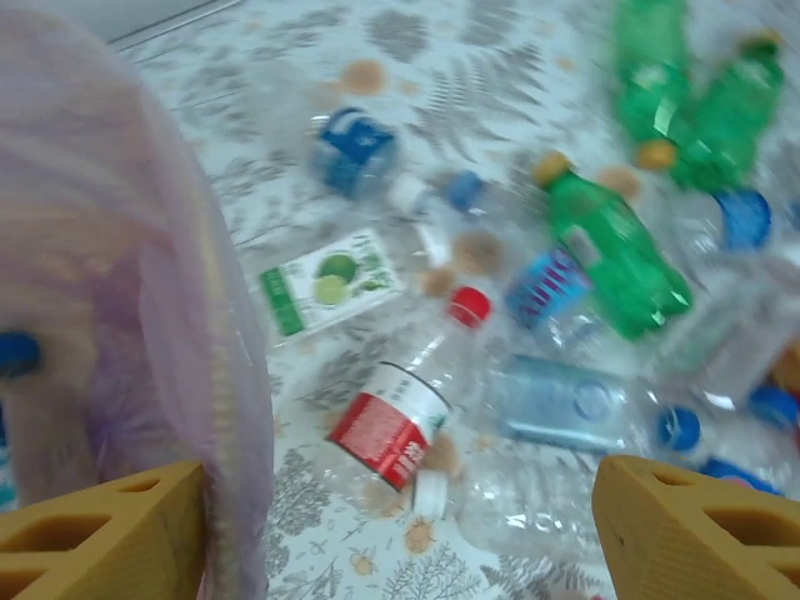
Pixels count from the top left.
Please provide the camera-relative position of the dark blue label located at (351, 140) as an (x, y, z) triple in inches, using the convention x right, y down, z forward. (-1.3, -4.7, 14.5)
What are the coordinates, in inches, of the bottle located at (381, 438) in a camera-centered frame with axes x right, y down, z forward? (-0.3, 3.5, 12.4)
